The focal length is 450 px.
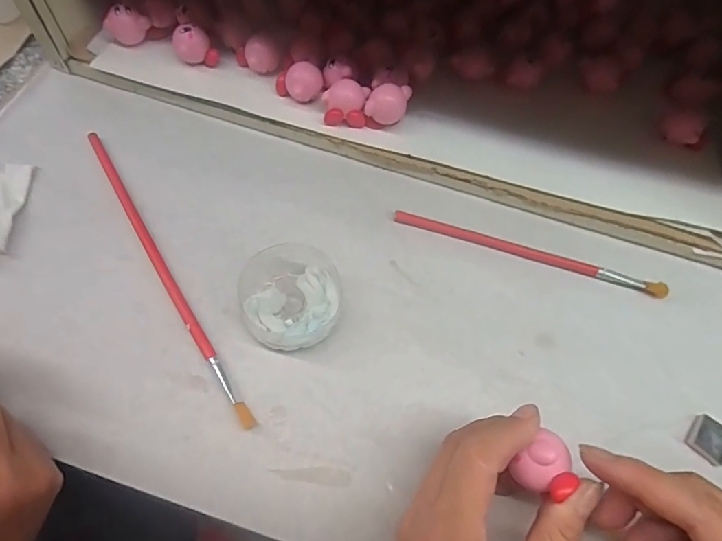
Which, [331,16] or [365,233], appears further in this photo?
[331,16]

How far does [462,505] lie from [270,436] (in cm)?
12.0

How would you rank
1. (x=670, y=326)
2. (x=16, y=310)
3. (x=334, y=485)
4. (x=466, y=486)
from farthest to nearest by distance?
(x=670, y=326) → (x=16, y=310) → (x=334, y=485) → (x=466, y=486)

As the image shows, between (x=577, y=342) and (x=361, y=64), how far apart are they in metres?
0.268

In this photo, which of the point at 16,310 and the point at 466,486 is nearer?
the point at 466,486

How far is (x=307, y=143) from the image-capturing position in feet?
1.202

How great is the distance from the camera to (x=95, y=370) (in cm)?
26.9

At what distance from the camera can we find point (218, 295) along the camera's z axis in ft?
0.972

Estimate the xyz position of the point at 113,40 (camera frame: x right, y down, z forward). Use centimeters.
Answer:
(-21.2, -19.6, 37.6)

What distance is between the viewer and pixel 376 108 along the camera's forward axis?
0.348 metres

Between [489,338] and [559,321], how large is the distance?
2.11 inches

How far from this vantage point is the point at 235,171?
356 millimetres

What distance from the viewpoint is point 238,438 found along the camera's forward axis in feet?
0.855

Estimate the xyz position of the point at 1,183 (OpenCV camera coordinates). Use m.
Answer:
(-0.262, -0.063, 0.317)

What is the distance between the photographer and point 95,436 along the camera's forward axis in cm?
25.0

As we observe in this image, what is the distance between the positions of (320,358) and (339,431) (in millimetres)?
46

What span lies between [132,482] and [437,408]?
0.178 m

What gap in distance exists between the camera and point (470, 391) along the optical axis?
0.934ft

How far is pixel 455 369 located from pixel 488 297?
60mm

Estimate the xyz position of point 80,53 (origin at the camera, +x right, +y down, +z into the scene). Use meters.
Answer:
(-0.234, -0.180, 0.365)

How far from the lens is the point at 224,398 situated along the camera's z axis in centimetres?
27.2

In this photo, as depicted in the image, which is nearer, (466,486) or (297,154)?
(466,486)

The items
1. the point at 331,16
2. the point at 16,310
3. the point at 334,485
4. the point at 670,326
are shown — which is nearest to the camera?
the point at 334,485
